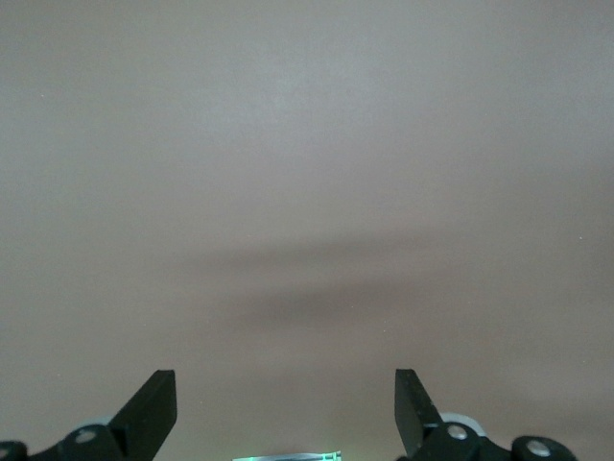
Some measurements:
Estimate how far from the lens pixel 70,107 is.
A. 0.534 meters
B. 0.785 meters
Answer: A
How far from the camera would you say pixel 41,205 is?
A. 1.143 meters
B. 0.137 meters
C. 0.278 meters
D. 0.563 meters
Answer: D
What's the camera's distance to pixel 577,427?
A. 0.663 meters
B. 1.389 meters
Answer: A
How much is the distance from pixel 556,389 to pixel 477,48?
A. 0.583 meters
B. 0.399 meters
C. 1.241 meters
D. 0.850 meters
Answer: A
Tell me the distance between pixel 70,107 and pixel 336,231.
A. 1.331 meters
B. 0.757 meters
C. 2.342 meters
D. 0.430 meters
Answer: D
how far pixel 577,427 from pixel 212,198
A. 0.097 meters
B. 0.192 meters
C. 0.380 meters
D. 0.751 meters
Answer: D
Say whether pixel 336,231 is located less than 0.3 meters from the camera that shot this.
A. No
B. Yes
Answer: A
